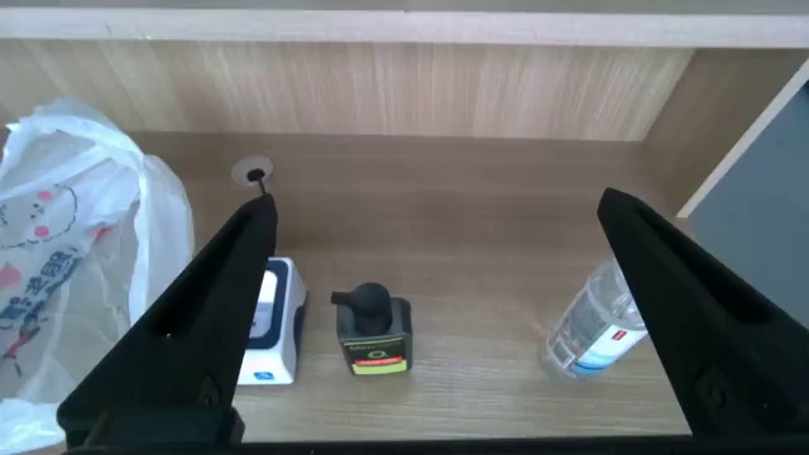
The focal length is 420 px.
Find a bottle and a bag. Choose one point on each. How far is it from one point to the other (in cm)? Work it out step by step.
Bottle: pixel (374, 327), depth ≈ 34.2 cm
Bag: pixel (96, 228), depth ≈ 52.1 cm
Gap across the image ≈ 37.3 cm
Depth gap = 52.1 - 34.2 = 17.9 cm
Total distance = sqrt(gap across the image^2 + depth gap^2) = sqrt(37.3^2 + 17.9^2) = 41.4 cm
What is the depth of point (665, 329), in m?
0.091
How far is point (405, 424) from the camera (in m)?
0.400
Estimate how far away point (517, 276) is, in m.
0.503
